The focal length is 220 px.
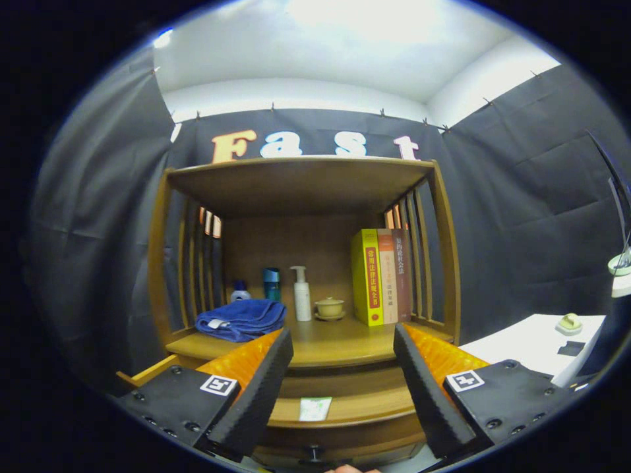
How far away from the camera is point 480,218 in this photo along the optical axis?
3.954 feet

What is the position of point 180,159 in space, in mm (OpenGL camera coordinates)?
(-935, 597, -1168)

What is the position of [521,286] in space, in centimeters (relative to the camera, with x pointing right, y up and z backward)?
(126.1, -34.5, -84.5)

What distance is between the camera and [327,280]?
80.5 centimetres

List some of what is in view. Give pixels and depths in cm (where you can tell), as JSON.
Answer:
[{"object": "bench", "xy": [337, 345], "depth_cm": 42.0}, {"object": "white pump bottle", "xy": [301, 294], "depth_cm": 74.1}, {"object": "dark round knob", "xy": [312, 452]}, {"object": "dark flat square", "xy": [571, 350]}, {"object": "wooden cabinet", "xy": [304, 190], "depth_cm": 60.1}, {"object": "small blue-capped bottle", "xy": [239, 290], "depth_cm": 77.1}]

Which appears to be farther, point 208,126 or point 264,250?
point 208,126

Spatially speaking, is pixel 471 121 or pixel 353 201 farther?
pixel 471 121

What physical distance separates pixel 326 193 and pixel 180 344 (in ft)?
1.970

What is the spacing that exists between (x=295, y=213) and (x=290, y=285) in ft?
1.033

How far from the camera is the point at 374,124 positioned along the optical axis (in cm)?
143.0

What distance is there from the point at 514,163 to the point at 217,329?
1.821 m

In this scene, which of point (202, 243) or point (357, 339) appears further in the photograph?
point (202, 243)

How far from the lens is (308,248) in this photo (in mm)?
831

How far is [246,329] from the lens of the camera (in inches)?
17.81

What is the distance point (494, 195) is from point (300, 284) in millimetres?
1424

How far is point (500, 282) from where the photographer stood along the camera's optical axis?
39.07 inches

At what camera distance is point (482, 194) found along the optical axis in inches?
46.57

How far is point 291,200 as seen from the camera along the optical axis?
2.230 ft
